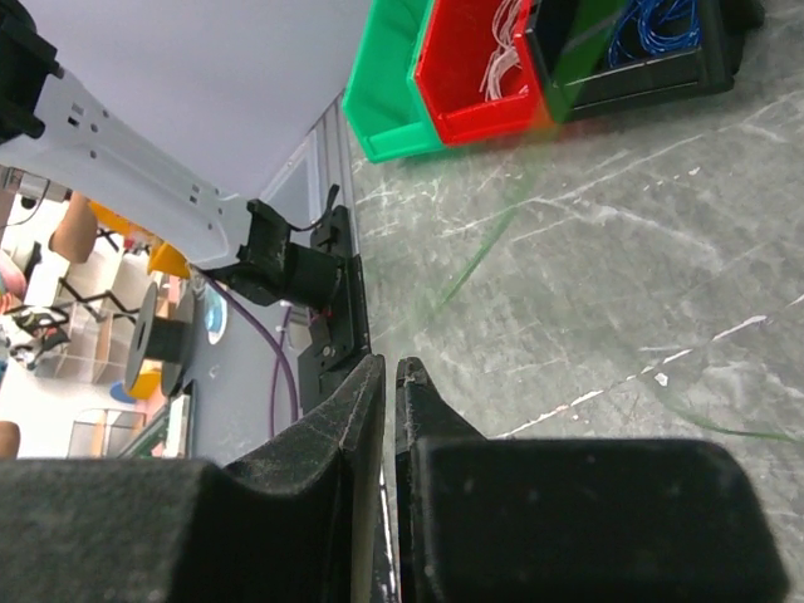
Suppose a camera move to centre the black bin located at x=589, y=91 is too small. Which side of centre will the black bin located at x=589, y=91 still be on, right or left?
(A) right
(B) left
(A) right
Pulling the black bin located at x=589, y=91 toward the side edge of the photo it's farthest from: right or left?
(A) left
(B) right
(A) left
